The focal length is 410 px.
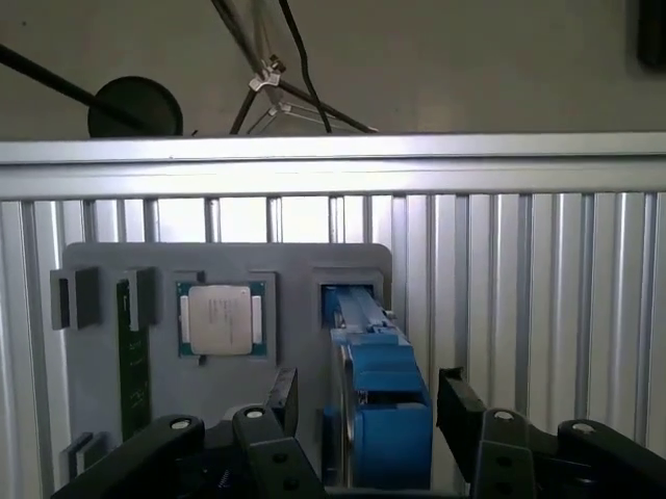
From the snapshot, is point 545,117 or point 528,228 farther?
point 545,117

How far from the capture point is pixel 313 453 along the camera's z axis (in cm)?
25.5

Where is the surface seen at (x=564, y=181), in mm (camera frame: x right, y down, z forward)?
(147, -47, 259)

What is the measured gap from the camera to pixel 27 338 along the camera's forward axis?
0.26m

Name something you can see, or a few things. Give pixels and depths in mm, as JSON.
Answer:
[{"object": "disk", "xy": [379, 390], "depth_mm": 116}, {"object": "green memory stick", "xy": [127, 364], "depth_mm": 240}, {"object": "silver square chip", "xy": [221, 320], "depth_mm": 243}]

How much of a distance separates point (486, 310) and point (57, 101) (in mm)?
1201

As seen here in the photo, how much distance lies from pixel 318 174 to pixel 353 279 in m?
0.07

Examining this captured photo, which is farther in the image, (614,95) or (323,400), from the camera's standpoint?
(614,95)

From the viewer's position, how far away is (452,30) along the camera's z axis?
1.04 metres

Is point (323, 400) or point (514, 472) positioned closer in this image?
point (514, 472)

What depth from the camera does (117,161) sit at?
0.26 metres

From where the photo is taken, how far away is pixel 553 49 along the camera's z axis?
1047mm

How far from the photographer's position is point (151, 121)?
3.249 feet

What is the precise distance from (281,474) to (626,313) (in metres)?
0.27

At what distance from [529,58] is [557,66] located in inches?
2.95

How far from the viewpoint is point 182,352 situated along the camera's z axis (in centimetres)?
25.1

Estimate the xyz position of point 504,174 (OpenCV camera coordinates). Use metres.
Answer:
(0.108, -0.051, 0.258)

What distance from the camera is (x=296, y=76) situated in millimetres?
1036
